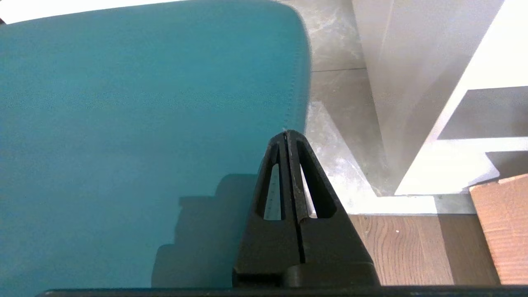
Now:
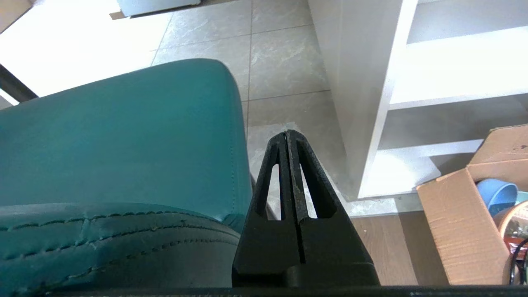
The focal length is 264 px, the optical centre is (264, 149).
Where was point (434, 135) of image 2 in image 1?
[492, 126]
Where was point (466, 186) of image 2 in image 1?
out of view
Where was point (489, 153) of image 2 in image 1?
out of view
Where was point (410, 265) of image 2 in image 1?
[449, 276]
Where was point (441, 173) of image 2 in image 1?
[500, 174]
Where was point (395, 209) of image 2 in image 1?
[434, 210]
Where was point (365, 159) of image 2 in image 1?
[411, 150]
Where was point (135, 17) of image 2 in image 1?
out of view
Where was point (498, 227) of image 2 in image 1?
out of view
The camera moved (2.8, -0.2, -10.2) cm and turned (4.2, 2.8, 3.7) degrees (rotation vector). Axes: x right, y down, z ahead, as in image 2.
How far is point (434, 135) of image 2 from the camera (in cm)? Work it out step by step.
In image 1: (492, 126)
Lens distortion: too large to triangulate
Estimated depth ~ 80.0 cm
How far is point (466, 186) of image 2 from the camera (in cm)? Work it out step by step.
In image 1: out of view, so can't triangulate
Estimated depth ~ 60.7 cm
